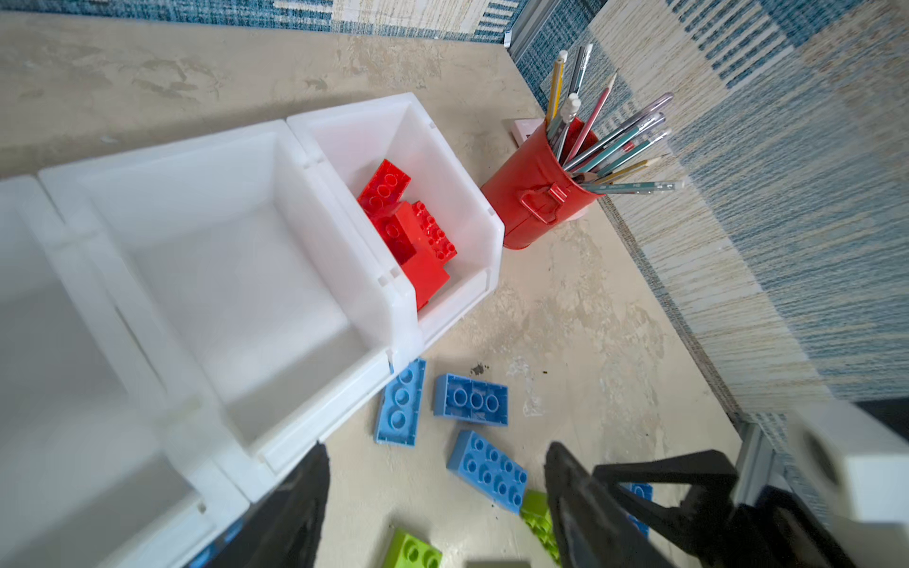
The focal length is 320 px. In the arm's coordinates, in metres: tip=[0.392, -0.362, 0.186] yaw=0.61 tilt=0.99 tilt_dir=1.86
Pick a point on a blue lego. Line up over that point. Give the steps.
Blue lego: pixel (477, 462)
Spot straight below the gripper: (331, 448)
Error right in the picture ~ 0.113 m
Error up in the picture ~ -0.012 m
Picture right, in the arm's axes = (cos(yaw), sin(yaw)) = (cos(0.61), sin(0.61)) = (0.820, 0.573)
Picture up, in the arm's axes = (-sin(yaw), cos(yaw)) = (-0.573, 0.820)
Move = error right * picture right + error up * picture up = 0.113 * (0.820, 0.573) + (-0.012) * (-0.573, 0.820) = (0.100, 0.055) m
Target = tip + move = (0.392, -0.362) + (0.100, 0.055) = (0.492, -0.307) m
Distance to move = sqrt(0.100**2 + 0.055**2) = 0.114 m
Lined up before the move (within 0.02 m)? 0.114 >= 0.02, so no
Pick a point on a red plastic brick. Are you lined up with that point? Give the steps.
Red plastic brick: pixel (443, 245)
Spot straight below the gripper: (331, 448)
Error right in the picture ~ 0.080 m
Error up in the picture ~ 0.166 m
Picture right, in the arm's axes = (cos(yaw), sin(yaw)) = (cos(0.61), sin(0.61)) = (0.820, 0.573)
Picture up, in the arm's axes = (-sin(yaw), cos(yaw)) = (-0.573, 0.820)
Move = error right * picture right + error up * picture up = 0.080 * (0.820, 0.573) + 0.166 * (-0.573, 0.820) = (-0.030, 0.182) m
Target = tip + move = (0.392, -0.362) + (-0.030, 0.182) = (0.362, -0.180) m
Distance to move = sqrt((-0.030)**2 + 0.182**2) = 0.184 m
Lined up (within 0.02 m)? 0.184 >= 0.02, so no
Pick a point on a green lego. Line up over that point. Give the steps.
Green lego: pixel (418, 549)
Spot straight below the gripper: (331, 448)
Error right in the picture ~ 0.060 m
Error up in the picture ~ -0.057 m
Picture right, in the arm's axes = (cos(yaw), sin(yaw)) = (cos(0.61), sin(0.61)) = (0.820, 0.573)
Picture up, in the arm's axes = (-sin(yaw), cos(yaw)) = (-0.573, 0.820)
Move = error right * picture right + error up * picture up = 0.060 * (0.820, 0.573) + (-0.057) * (-0.573, 0.820) = (0.082, -0.012) m
Target = tip + move = (0.392, -0.362) + (0.082, -0.012) = (0.474, -0.374) m
Distance to move = sqrt(0.082**2 + (-0.012)**2) = 0.083 m
Lined up before the move (within 0.02 m)? 0.083 >= 0.02, so no
